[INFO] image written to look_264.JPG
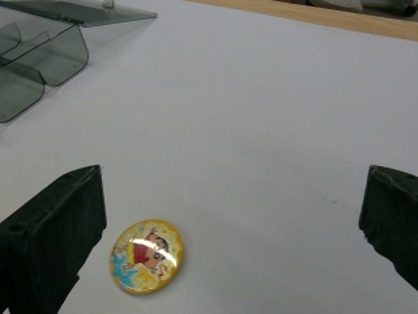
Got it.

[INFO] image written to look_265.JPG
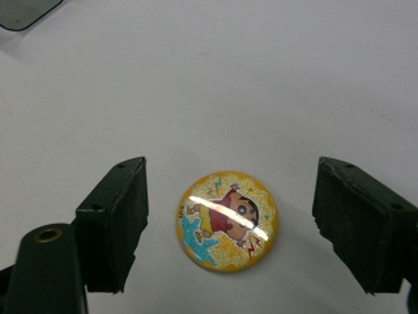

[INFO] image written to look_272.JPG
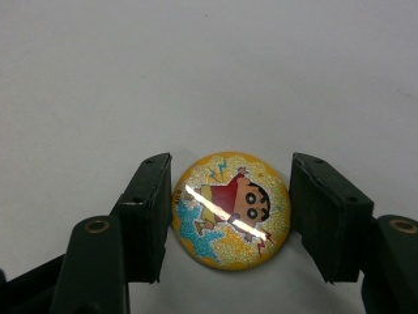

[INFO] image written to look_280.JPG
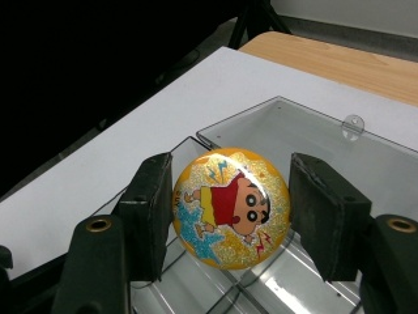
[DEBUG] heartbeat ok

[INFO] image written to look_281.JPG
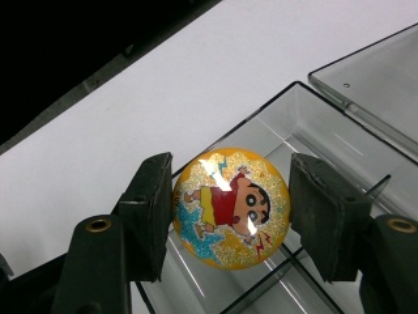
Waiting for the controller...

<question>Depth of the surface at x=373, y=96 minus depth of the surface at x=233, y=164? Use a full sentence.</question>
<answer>The front-to-back separation from the surface at x=233, y=164 back to the surface at x=373, y=96 is 8.4 cm.</answer>
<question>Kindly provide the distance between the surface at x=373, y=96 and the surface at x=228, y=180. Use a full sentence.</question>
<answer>The 3D distance between the surface at x=373, y=96 and the surface at x=228, y=180 comes to 13.7 cm.</answer>
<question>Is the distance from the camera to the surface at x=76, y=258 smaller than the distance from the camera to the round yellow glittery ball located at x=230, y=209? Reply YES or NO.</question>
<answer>YES.</answer>
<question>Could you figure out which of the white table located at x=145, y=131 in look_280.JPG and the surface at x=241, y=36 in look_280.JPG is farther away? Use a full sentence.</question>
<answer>When the white table located at x=145, y=131 in look_280.JPG and the surface at x=241, y=36 in look_280.JPG are compared by camera distance, the farther is the surface at x=241, y=36 in look_280.JPG.</answer>
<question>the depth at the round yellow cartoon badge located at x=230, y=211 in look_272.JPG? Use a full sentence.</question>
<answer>Along the camera's viewing axis, the round yellow cartoon badge located at x=230, y=211 in look_272.JPG is 8.9 cm out.</answer>
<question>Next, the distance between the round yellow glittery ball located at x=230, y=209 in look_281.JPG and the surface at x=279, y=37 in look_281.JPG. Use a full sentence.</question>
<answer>The vector from the round yellow glittery ball located at x=230, y=209 in look_281.JPG to the surface at x=279, y=37 in look_281.JPG has a length of 19.1 cm.</answer>
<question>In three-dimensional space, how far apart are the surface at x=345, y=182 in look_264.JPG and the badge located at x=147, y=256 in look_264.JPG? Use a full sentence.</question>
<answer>The 3D distance between the surface at x=345, y=182 in look_264.JPG and the badge located at x=147, y=256 in look_264.JPG comes to 13.9 cm.</answer>
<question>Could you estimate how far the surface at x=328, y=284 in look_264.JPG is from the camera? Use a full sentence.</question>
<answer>The surface at x=328, y=284 in look_264.JPG sits 15.4 cm from the camera.</answer>
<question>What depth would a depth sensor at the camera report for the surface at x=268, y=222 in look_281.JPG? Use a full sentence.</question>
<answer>Along the camera's viewing axis, the surface at x=268, y=222 in look_281.JPG is 8.8 cm out.</answer>
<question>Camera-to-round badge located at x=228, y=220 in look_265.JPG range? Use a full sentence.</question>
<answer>The round badge located at x=228, y=220 in look_265.JPG lies at roughly 12.5 cm from the camera.</answer>
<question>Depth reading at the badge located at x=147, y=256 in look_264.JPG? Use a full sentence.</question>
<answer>The distance from the camera to the badge located at x=147, y=256 in look_264.JPG is 16.6 cm.</answer>
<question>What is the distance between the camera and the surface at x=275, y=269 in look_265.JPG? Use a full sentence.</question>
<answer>The surface at x=275, y=269 in look_265.JPG sits 11.8 cm from the camera.</answer>
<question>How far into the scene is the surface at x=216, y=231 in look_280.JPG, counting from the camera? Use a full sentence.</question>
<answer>The distance from the camera to the surface at x=216, y=231 in look_280.JPG is 8.8 cm.</answer>
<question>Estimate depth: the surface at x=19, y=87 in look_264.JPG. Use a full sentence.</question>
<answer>The camera is separated from the surface at x=19, y=87 in look_264.JPG by 25.7 cm.</answer>
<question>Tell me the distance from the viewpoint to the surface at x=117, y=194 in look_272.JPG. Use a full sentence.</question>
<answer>The range from the camera to the surface at x=117, y=194 in look_272.JPG is 11.3 cm.</answer>
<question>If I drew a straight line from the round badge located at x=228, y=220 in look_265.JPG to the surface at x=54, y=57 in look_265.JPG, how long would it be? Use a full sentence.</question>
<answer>From the round badge located at x=228, y=220 in look_265.JPG to the surface at x=54, y=57 in look_265.JPG it is 15.7 cm.</answer>
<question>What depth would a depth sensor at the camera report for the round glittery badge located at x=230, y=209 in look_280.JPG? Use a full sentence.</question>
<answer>Along the camera's viewing axis, the round glittery badge located at x=230, y=209 in look_280.JPG is 8.9 cm out.</answer>
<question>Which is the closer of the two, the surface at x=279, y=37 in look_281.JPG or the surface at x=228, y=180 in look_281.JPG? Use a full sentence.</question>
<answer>Looking at the surface at x=279, y=37 in look_281.JPG and the surface at x=228, y=180 in look_281.JPG, the camera sits closer to the surface at x=228, y=180 in look_281.JPG.</answer>
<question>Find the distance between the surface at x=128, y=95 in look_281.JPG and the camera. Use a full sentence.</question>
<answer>The distance between the lens and the surface at x=128, y=95 in look_281.JPG is 25.1 cm.</answer>
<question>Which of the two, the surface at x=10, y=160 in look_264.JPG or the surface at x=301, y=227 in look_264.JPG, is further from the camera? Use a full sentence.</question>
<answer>Between the surface at x=10, y=160 in look_264.JPG and the surface at x=301, y=227 in look_264.JPG, the more distant from the lens is the surface at x=10, y=160 in look_264.JPG.</answer>
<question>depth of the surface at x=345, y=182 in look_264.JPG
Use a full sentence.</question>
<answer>The scene depth at the surface at x=345, y=182 in look_264.JPG is 19.5 cm.</answer>
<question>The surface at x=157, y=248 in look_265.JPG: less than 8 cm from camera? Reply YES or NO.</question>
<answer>NO.</answer>
